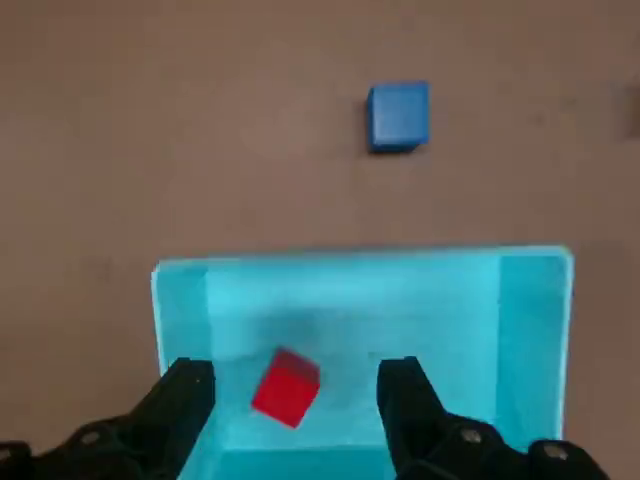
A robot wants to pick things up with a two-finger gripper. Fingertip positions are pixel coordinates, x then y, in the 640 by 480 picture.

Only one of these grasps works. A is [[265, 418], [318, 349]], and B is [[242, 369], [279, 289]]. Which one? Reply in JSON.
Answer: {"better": "A", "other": "misses"}

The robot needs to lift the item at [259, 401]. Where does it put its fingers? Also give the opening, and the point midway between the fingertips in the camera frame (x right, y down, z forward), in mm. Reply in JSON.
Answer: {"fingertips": [[255, 365], [318, 398]], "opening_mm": 70, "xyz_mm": [-35, 135, 378]}

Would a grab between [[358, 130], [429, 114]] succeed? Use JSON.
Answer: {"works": true}

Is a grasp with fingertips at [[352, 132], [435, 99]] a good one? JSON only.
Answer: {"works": true}

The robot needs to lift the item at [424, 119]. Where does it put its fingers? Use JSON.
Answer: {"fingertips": [[356, 121], [431, 119]]}

